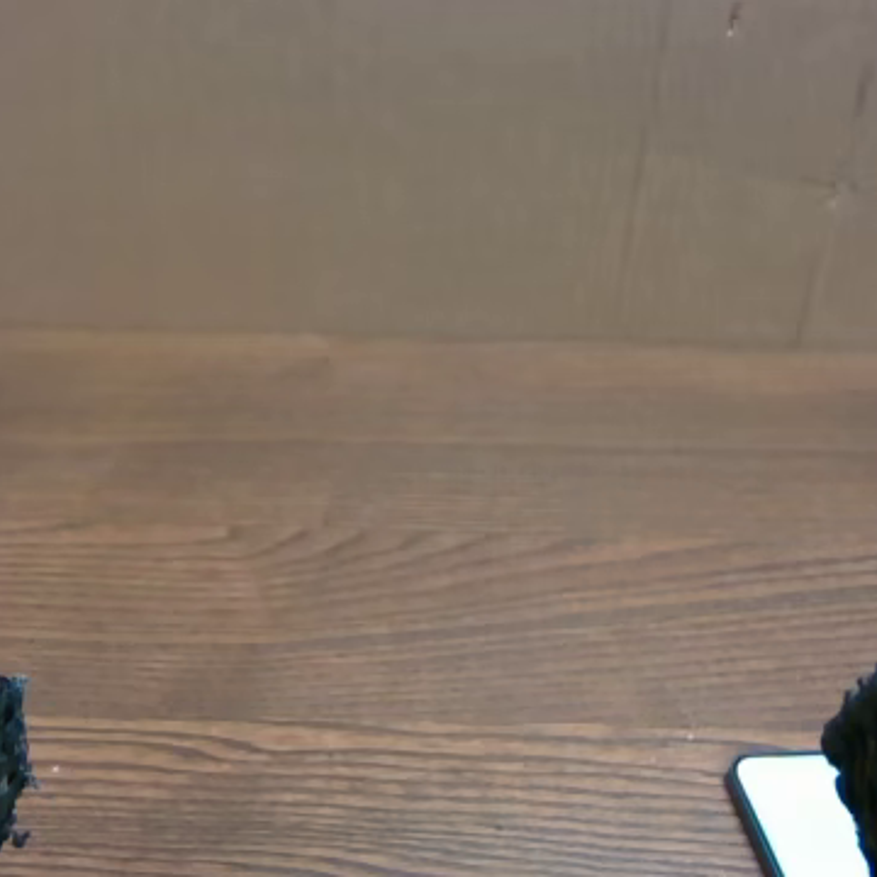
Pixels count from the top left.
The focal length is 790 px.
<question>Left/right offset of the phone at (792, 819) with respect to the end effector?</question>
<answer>Right 12.8 centimeters</answer>
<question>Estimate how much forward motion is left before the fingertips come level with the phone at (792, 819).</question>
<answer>10.8 centimeters</answer>
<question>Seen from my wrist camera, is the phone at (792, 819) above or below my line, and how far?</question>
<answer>Down 15.5 centimeters</answer>
